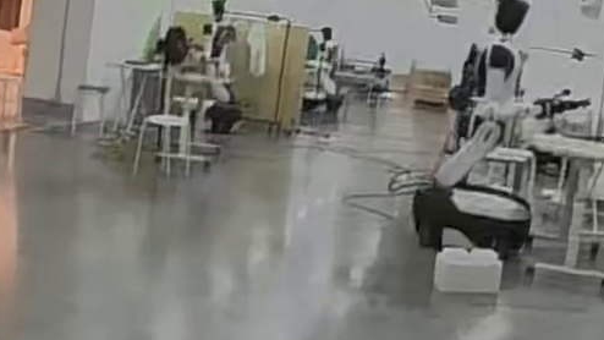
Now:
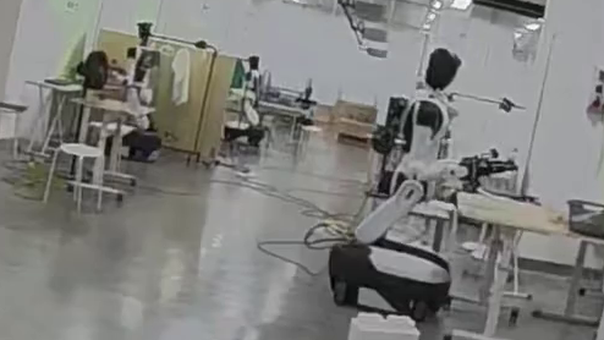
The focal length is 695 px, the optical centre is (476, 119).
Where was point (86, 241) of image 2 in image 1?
[175, 206]
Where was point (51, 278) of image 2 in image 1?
[145, 240]
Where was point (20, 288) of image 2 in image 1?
[115, 250]
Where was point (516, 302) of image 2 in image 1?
[595, 239]
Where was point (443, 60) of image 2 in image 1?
[511, 5]
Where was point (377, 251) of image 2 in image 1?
[459, 193]
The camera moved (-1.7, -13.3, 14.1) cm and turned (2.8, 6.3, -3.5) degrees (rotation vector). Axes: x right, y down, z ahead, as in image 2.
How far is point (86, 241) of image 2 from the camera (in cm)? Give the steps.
Same point in image 1: (175, 206)
Lens distortion: too large to triangulate
Depth by eye ≈ 386.3 cm
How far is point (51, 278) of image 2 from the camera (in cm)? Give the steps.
Same point in image 1: (145, 240)
Lens distortion: too large to triangulate
Depth by eye ≈ 315.8 cm
